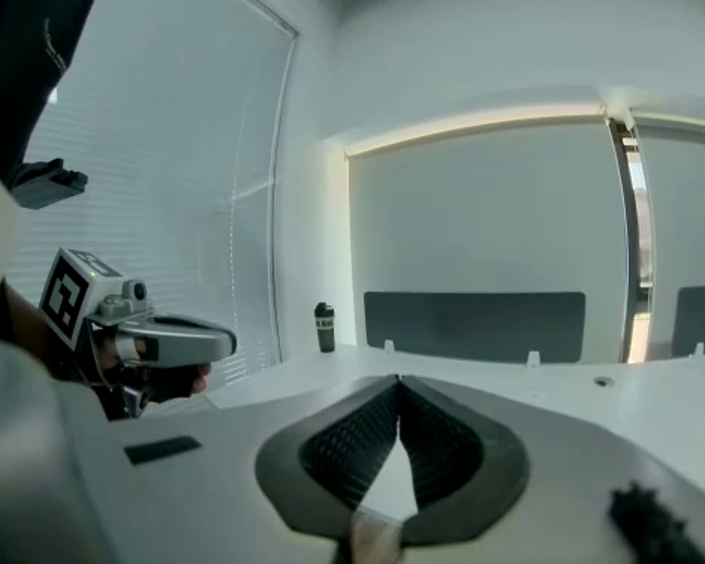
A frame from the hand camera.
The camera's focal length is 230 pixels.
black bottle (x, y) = column 324, row 328
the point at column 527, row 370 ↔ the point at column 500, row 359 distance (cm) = 9.6
